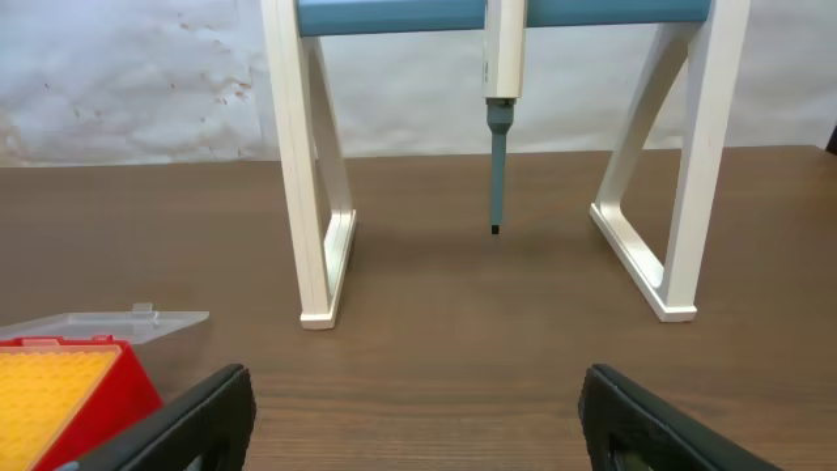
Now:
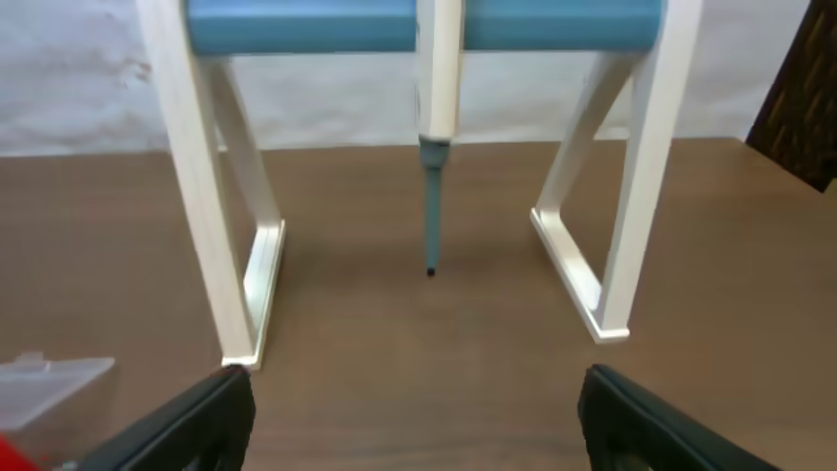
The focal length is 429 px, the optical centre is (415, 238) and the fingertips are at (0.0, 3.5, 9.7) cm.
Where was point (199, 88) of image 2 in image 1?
[302, 66]
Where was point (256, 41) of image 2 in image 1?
[352, 23]
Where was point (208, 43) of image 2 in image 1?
[312, 26]
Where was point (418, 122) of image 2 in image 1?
[486, 87]
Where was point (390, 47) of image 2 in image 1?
[464, 26]
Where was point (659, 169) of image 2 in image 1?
[719, 140]
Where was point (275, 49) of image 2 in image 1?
[368, 30]
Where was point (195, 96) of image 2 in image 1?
[299, 72]
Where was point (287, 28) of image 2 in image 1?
[378, 11]
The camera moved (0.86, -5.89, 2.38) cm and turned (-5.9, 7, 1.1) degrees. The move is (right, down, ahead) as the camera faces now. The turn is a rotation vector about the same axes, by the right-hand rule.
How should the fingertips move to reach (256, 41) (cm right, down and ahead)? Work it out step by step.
In image 1: (352, 23)
Lens distortion: small
With the camera's turn undone = (352, 23) rotated by (5.9, -7, -1.1) degrees = (287, -41)
Shift in y = -41 - 41 = -82 px
Pixels from centre = -41 - 238 = -279 px
Depth = (focal length × move down - pixels from centre × move ahead) / shift = (429 × (-5.89) - (-279) × 2.38) / (-82) = (-2526.81 - (-664.02)) / (-82) = -1862.79 / (-82) = 22.7 cm
Right of the camera = (x - centre x) × depth / focal length = (256 - 415) × 22.7 / 429 = -8.4 cm
Down from the camera = (y - centre y) × depth / focal length = (41 - 238) × 22.7 / 429 = -10.4 cm
From the fingertips = (right, down, depth) - fingertips = (-8.4, -10.4, 22.7) - (0.0, 3.5, 9.7) = (-8.4, -13.9, 13.0) cm
If I closed now, would that point be between the fingertips? no
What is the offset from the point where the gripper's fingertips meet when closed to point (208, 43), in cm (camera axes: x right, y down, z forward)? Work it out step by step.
In image 1: (312, 26)
Lens distortion: small
With the camera's turn undone = (312, 26) rotated by (5.9, -7, -1.1) degrees = (241, -40)
Shift in y = -40 - 43 = -83 px
Pixels from centre = -40 - 238 = -278 px
Depth = (focal length × move down - pixels from centre × move ahead) / shift = (429 × (-5.89) - (-278) × 2.38) / (-83) = (-2526.81 - (-661.64)) / (-83) = -1865.17 / (-83) = 22.5 cm
Right of the camera ≈ -11.0 cm
Down from the camera ≈ -10.3 cm
From the fingertips = (right, down, depth) - fingertips = (-11.0, -10.3, 22.5) - (0.0, 3.5, 9.7) = (-11.0, -13.8, 12.8) cm
If I closed now, would that point be between the fingertips? no
